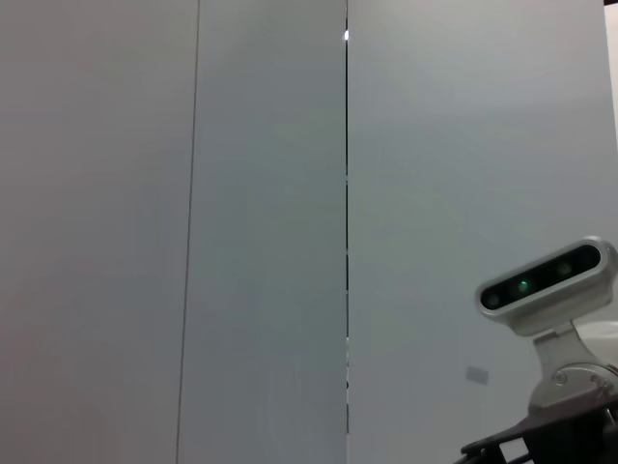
Prompt: Depth-wise, which is further back, point 254,137 or point 374,334?
Response: point 374,334

Prompt: For this image, determine the depth of point 312,326.
Response: around 826 mm

Prompt: I'd like the distance from the camera to point 63,43.
Response: around 490 mm

Prompt: Identify whichever of point 42,57 and point 499,417 lies farther from the camera.
Response: point 499,417

Prompt: Depth to point 350,353, please.
Response: around 927 mm

